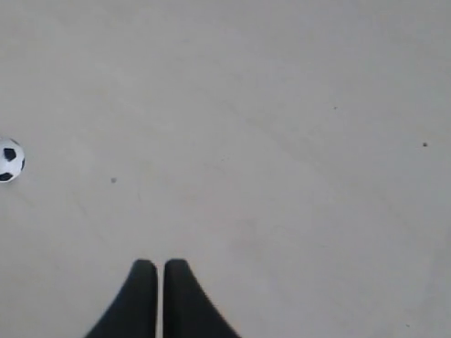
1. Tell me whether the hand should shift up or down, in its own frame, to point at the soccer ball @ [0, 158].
down
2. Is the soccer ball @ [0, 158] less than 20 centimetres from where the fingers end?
nope
